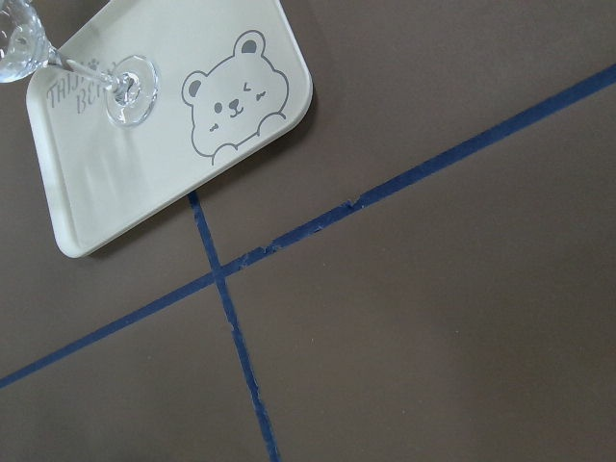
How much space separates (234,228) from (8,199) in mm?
325

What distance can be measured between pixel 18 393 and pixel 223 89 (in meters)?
0.40

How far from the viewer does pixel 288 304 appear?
343mm

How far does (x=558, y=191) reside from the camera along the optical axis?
0.27 metres

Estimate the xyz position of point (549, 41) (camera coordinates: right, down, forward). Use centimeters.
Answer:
(14.8, -11.6, 27.5)

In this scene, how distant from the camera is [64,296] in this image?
460 millimetres

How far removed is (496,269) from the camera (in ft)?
0.92

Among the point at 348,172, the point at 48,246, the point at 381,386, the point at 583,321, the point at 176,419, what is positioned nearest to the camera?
the point at 583,321

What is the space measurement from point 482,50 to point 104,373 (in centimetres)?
42.5

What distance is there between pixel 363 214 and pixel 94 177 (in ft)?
0.94

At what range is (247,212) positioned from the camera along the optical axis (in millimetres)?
365

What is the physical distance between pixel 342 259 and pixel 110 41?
33.6 centimetres

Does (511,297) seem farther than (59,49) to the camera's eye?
No

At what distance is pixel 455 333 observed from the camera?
0.29 m

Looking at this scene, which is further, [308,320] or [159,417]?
[159,417]

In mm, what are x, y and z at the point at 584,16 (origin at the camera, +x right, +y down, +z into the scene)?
(166, -128, 267)

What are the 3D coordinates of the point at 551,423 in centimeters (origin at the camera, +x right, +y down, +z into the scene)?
(14.2, 11.4, 26.0)

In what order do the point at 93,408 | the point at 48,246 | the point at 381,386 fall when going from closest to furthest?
the point at 381,386, the point at 93,408, the point at 48,246

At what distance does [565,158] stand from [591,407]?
0.14 meters

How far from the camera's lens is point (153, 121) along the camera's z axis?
418 millimetres

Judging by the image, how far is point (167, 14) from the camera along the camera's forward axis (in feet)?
1.38

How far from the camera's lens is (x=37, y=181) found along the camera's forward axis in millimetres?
495

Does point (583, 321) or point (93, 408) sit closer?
point (583, 321)
